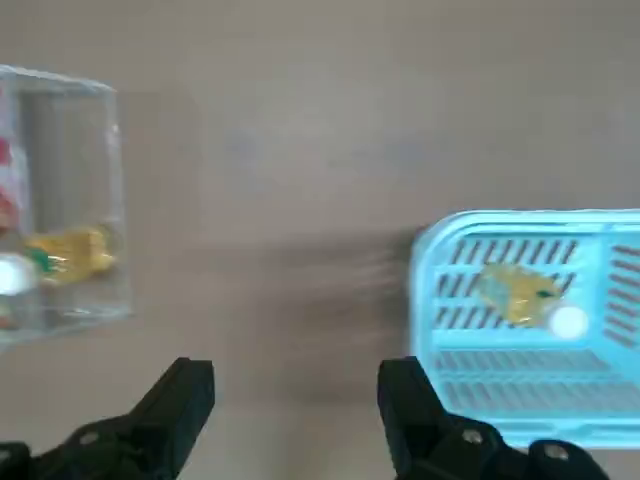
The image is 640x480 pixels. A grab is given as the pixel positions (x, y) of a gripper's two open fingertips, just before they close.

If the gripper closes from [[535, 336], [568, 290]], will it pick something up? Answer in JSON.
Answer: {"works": true}

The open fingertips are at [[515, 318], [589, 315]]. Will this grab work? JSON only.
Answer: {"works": true}

